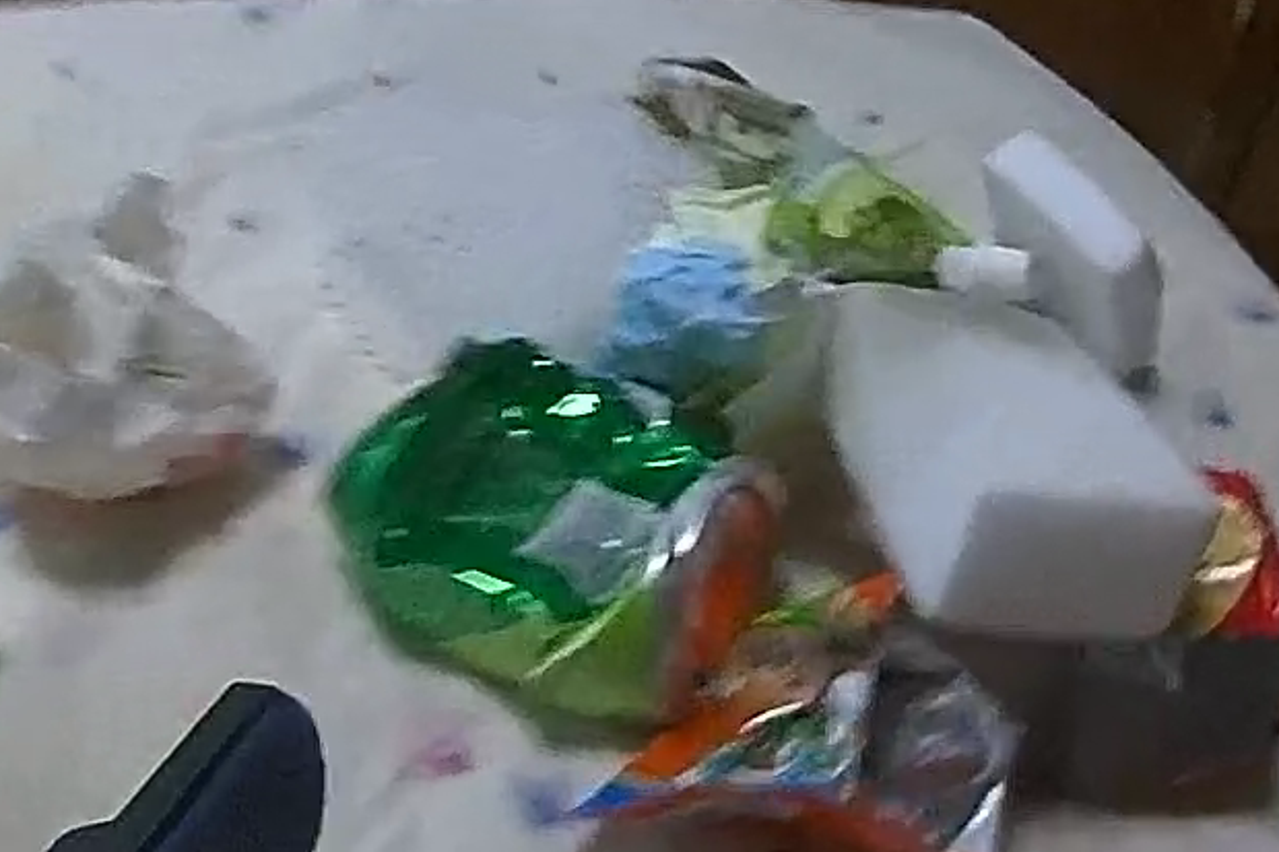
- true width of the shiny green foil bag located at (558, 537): 8.1 cm
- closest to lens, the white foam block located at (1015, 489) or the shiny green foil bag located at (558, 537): the white foam block
